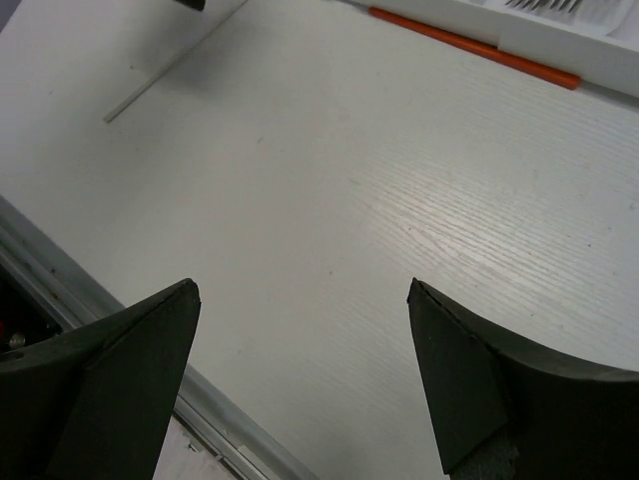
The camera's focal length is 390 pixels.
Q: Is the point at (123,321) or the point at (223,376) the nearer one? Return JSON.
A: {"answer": "point at (123,321)"}
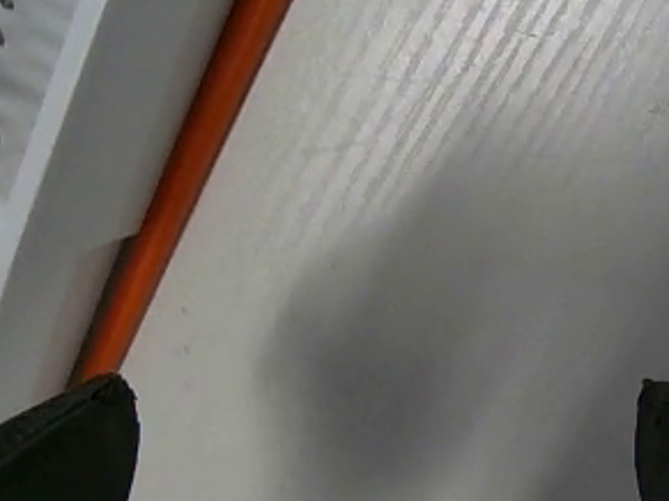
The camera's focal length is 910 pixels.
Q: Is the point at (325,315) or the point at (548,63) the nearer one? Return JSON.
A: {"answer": "point at (548,63)"}
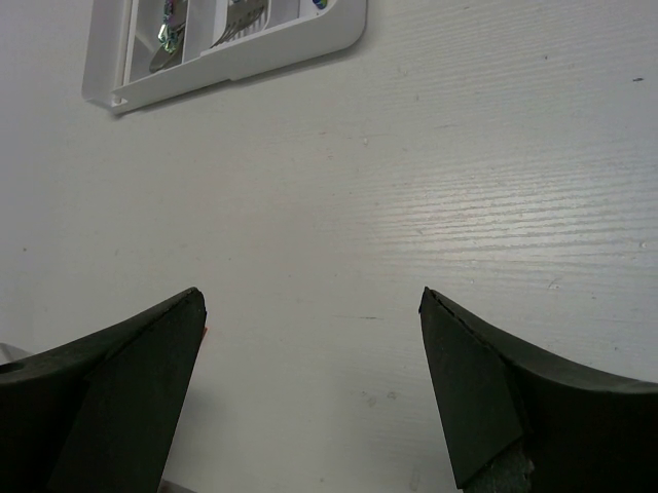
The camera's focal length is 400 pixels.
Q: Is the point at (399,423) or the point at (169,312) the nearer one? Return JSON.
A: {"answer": "point at (169,312)"}
